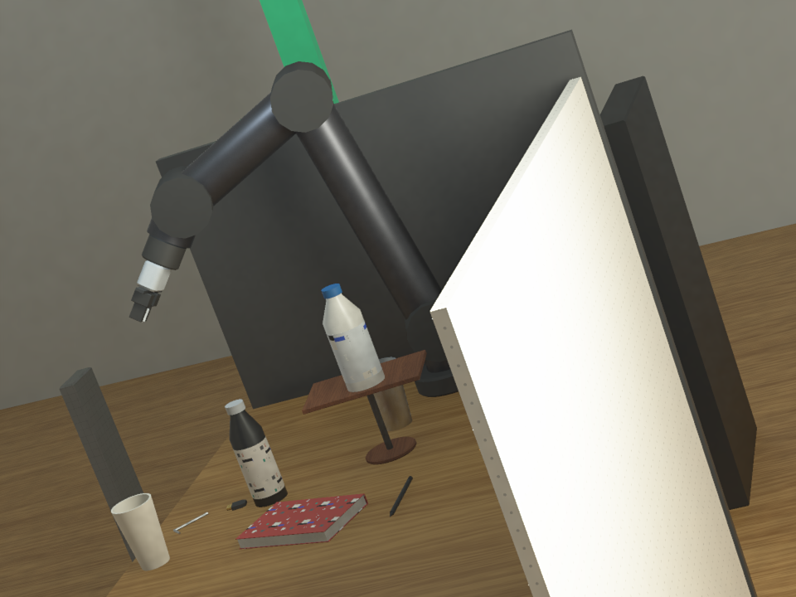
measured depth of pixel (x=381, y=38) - 6.25 m.
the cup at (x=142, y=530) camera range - 2.80 m.
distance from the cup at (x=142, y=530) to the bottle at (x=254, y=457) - 0.22 m.
